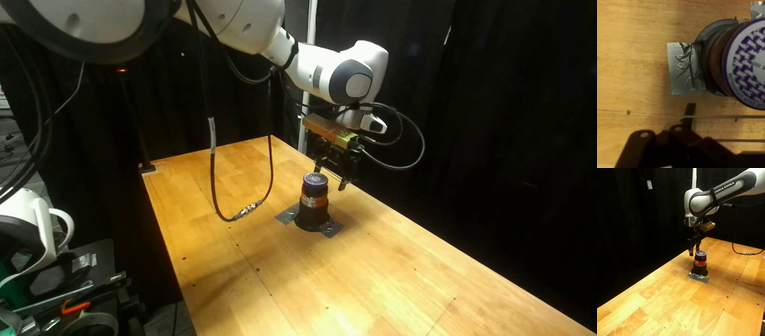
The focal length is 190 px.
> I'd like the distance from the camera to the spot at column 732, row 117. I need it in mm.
About 267 mm.
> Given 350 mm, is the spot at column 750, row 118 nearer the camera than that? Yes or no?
Yes.
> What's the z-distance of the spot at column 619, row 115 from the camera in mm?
About 275 mm.
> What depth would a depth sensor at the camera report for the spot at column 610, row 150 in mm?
About 283 mm.
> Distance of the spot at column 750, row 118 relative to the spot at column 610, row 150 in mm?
About 205 mm.
